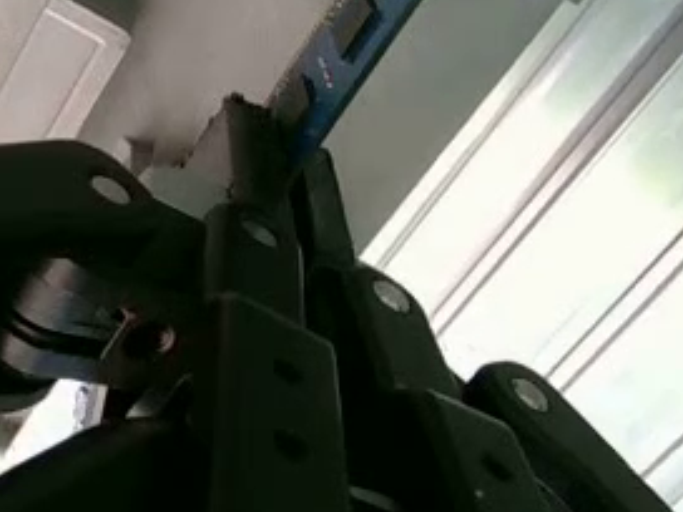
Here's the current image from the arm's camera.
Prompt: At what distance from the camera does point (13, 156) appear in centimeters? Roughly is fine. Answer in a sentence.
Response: That's 11 centimeters.

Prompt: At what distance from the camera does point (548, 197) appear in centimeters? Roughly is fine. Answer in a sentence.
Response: That's 24 centimeters.

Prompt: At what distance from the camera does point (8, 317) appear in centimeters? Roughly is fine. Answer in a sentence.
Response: That's 11 centimeters.

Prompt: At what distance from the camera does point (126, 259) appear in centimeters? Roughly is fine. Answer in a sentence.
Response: That's 11 centimeters.

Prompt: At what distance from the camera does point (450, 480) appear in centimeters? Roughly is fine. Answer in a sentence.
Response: That's 9 centimeters.

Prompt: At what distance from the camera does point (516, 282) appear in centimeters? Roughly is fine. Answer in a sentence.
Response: That's 25 centimeters.

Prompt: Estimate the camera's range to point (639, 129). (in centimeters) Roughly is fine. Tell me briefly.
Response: Somewhere near 23 centimeters.

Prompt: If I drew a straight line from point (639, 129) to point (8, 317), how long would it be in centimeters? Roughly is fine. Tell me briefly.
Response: Around 17 centimeters, point to point.

